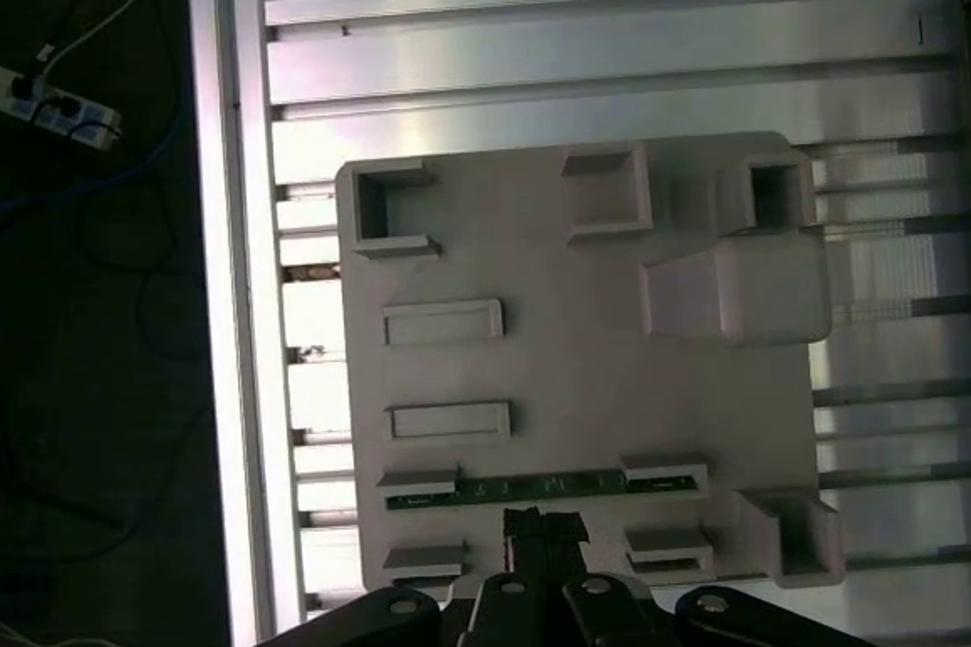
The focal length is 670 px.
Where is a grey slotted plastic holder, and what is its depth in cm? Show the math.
Location: (554, 361)
Edges: (349, 382), (808, 357)
Span in pixels = √((808 − 349)² + (382 − 357)²) = 460 px
Physical span ≈ 21.8 cm
Depth = focal length × physical span / span in pixels = 670 × 21.8 / 460 = 31.8 cm
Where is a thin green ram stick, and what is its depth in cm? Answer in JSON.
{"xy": [545, 488], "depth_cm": 30.5}
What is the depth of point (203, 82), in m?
0.327
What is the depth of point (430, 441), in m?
0.303
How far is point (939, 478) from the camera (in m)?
0.316
